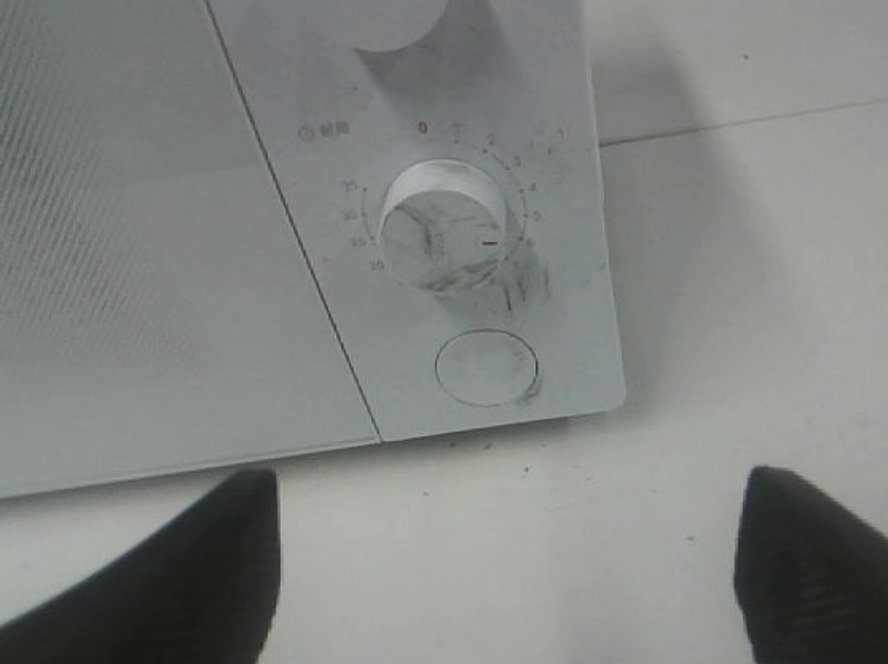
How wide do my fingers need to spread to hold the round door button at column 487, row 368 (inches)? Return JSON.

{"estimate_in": 1.4}

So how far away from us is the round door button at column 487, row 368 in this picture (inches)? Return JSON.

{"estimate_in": 10.8}

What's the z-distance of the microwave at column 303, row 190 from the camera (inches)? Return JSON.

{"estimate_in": 9.2}

